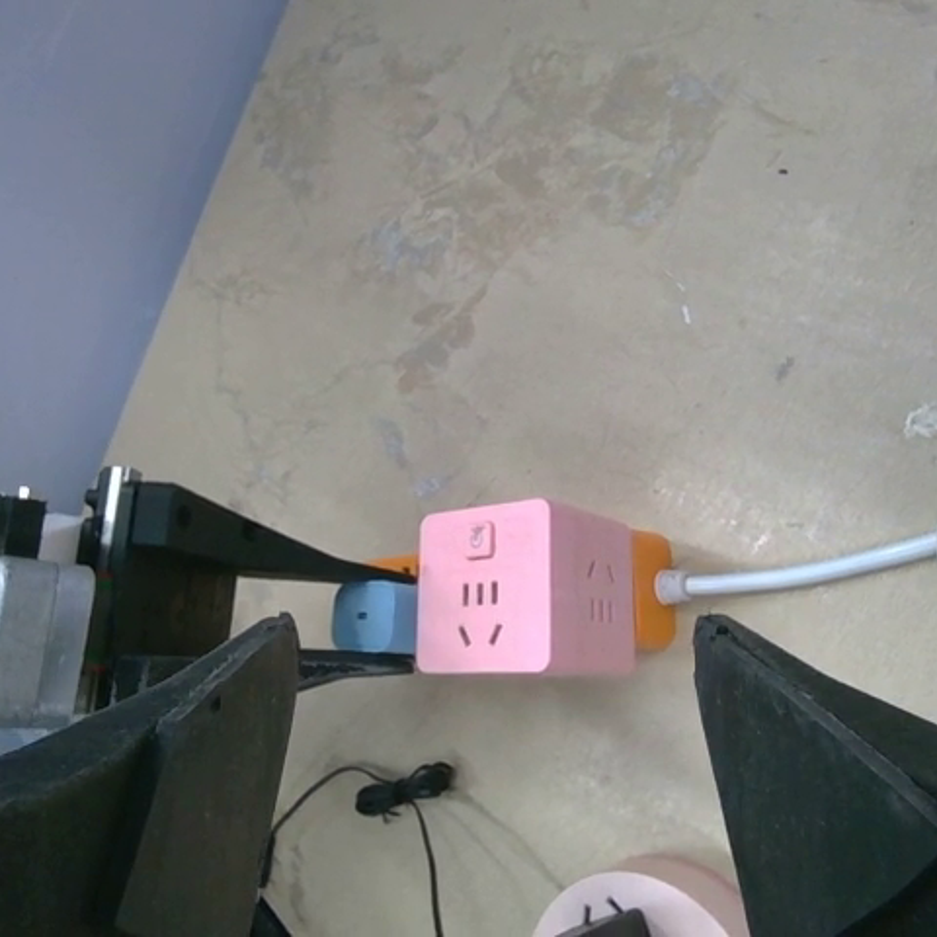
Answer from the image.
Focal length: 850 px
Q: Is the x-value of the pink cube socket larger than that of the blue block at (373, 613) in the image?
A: Yes.
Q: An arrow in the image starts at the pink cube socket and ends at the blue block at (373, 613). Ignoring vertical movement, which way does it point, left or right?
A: Left.
